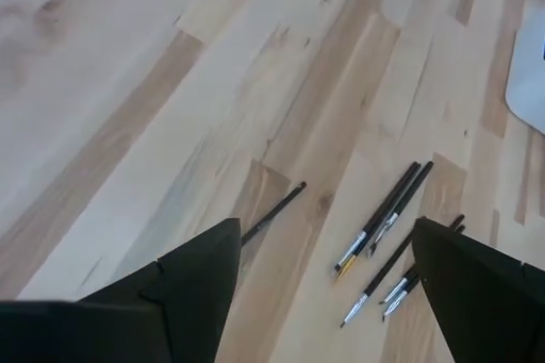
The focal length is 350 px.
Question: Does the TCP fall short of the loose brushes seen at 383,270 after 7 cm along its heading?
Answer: Yes.

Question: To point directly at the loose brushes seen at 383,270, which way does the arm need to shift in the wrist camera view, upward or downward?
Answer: Down.

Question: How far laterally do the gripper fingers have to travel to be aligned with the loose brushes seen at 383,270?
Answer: Right: 6 cm.

